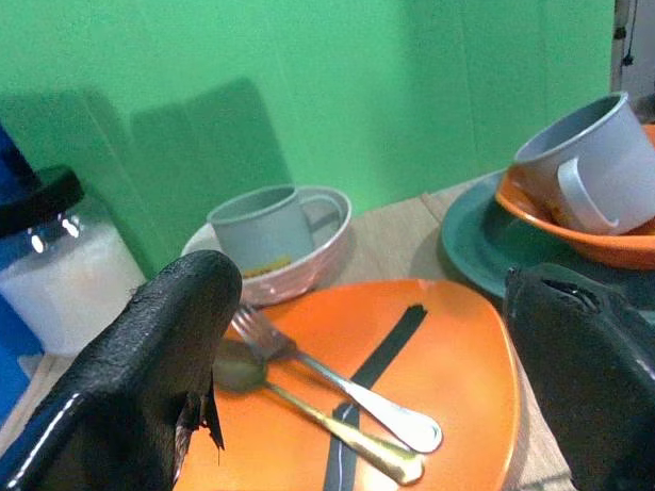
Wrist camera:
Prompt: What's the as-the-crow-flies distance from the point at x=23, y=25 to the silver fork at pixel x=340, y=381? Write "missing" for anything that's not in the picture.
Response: Around 39 cm, point to point.

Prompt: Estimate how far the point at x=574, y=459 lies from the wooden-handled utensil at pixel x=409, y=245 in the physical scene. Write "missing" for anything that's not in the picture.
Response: missing

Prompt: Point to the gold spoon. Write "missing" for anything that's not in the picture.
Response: x=310, y=412

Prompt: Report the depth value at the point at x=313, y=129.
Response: The camera is 45 cm from the point at x=313, y=129.

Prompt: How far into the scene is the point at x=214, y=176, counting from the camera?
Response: Maybe 45 cm.

